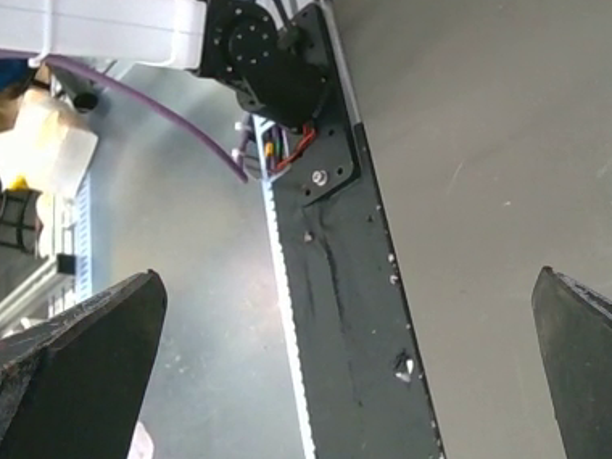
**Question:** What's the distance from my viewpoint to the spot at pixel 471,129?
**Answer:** 45.5 centimetres

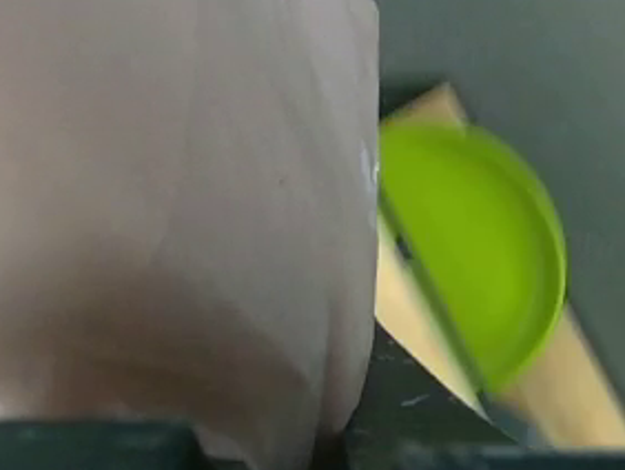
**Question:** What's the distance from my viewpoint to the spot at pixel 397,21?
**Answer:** 49.8 centimetres

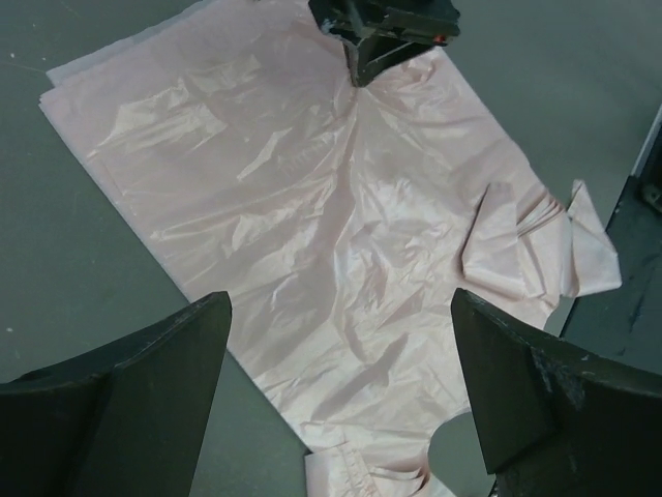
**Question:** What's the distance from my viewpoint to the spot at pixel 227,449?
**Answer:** 29.0 centimetres

